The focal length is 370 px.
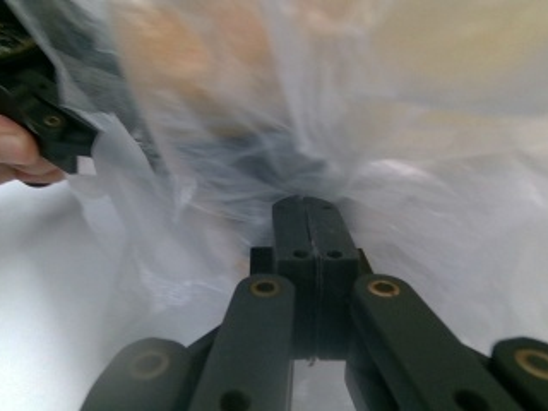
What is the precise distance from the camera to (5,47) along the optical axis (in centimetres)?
14.5

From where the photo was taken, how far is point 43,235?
0.812 feet

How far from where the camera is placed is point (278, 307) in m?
0.064

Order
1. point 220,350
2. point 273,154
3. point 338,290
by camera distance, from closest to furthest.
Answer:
point 220,350, point 338,290, point 273,154

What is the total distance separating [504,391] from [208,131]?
0.324ft

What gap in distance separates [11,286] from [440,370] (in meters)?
0.253

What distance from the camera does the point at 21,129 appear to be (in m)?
0.150

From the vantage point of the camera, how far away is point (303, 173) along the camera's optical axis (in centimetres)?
12.2

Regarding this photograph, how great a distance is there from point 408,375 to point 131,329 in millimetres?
169

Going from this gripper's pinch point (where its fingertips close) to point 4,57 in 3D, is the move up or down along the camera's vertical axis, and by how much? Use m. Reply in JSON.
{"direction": "up", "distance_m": 0.065}

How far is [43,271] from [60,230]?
0.032m

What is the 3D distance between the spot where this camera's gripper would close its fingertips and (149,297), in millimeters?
115

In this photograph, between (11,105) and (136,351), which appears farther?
(11,105)

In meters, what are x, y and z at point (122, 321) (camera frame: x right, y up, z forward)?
(-0.078, -0.060, 0.191)

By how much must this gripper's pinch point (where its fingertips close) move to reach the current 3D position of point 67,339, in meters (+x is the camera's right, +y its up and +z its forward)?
(-0.114, -0.063, 0.077)

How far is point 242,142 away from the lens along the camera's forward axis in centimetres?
12.0

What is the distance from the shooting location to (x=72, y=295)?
209 millimetres

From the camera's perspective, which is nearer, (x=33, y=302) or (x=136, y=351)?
(x=136, y=351)

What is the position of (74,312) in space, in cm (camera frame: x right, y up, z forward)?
(-10.9, -5.8, 20.1)

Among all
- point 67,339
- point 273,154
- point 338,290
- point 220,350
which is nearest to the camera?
point 220,350

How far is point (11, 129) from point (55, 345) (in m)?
0.111

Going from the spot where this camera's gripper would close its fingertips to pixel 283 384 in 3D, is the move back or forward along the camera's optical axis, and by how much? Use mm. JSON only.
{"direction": "back", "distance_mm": 64}

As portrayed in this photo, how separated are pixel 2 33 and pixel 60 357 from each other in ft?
0.492

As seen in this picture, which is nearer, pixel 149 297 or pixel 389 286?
pixel 389 286

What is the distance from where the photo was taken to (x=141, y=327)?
0.609 ft

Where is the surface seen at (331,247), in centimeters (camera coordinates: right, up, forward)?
(1.3, -0.9, 8.2)

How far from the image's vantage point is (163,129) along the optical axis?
11.8 cm
